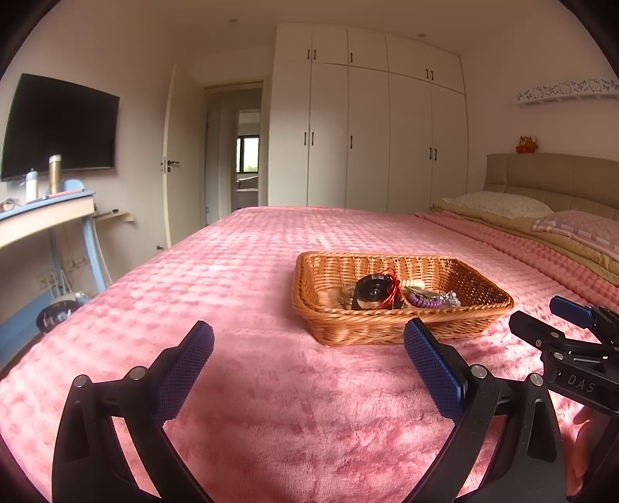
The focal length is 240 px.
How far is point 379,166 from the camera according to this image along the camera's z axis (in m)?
2.046

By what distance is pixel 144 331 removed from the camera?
0.235 meters

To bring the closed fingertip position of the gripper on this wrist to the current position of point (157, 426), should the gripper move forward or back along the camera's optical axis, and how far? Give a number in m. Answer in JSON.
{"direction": "back", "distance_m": 0.089}

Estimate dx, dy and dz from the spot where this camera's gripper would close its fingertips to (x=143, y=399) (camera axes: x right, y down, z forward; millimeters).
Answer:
(-50, 8, -82)

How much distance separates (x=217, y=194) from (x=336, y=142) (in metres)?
2.503

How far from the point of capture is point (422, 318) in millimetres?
207

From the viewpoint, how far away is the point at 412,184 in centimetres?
210.2

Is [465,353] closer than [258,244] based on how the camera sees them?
Yes

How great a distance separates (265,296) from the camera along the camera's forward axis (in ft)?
1.144

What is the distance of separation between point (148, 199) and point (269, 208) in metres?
1.200

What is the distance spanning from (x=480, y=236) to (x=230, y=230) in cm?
104.5

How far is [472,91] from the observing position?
5.354ft

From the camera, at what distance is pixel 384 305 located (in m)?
0.266

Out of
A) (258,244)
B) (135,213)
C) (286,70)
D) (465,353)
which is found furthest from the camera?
(286,70)

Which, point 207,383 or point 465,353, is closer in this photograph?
point 207,383

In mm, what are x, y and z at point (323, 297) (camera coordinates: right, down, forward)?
(20, 61, 344)

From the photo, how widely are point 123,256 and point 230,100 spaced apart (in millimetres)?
3028

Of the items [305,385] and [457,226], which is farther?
[457,226]

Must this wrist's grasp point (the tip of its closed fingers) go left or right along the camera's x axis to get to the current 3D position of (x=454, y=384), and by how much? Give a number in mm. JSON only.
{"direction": "right", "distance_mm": 46}

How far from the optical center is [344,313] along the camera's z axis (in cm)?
21.2

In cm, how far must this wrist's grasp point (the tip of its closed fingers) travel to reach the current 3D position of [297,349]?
12.9

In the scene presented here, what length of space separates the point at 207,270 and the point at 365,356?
34.0 cm

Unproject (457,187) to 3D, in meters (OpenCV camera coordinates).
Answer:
(1.565, -0.728, 2.102)

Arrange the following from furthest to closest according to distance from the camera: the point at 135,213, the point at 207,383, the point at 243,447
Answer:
the point at 135,213
the point at 207,383
the point at 243,447

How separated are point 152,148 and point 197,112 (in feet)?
3.210

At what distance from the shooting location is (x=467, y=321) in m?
0.225

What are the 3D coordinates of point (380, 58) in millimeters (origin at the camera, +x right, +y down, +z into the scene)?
(706, -1965, 1675)
